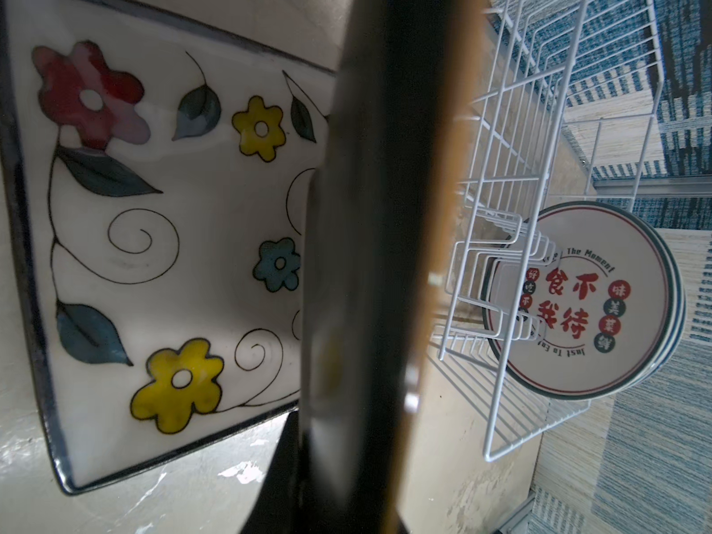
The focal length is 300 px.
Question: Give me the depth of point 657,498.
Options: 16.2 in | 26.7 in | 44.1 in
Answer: 26.7 in

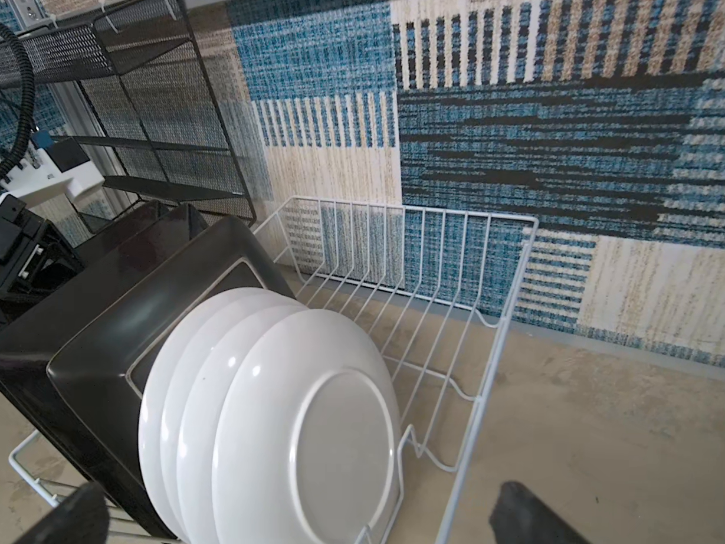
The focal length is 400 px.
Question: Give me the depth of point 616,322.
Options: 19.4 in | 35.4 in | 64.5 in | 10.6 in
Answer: 19.4 in

